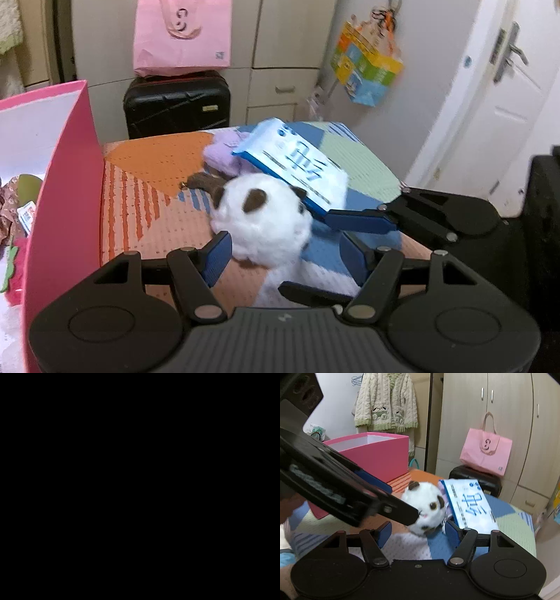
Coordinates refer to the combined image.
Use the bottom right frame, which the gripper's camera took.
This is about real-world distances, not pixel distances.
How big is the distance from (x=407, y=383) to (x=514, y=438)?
3.171 feet

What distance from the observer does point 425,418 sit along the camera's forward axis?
1.065 meters

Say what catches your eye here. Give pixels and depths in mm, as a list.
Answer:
- tissue pack [468,505]: 200 mm

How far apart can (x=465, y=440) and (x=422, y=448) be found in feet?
1.621

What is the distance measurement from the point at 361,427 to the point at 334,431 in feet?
2.012

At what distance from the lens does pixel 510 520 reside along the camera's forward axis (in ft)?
0.751

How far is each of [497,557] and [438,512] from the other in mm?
121

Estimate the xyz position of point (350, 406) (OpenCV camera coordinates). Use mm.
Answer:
(-783, -1015, 1110)

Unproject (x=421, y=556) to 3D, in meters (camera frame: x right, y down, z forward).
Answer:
(0.005, 0.085, 0.163)

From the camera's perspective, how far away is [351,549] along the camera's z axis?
0.146m

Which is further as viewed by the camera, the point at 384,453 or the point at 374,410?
the point at 374,410

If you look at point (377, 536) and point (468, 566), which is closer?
point (468, 566)

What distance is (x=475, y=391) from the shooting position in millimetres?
645

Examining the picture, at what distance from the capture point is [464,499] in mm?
206

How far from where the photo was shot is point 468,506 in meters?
0.200

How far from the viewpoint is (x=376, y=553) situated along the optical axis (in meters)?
0.063

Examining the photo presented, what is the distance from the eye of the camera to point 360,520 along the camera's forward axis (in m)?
0.061

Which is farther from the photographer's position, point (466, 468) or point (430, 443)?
point (430, 443)
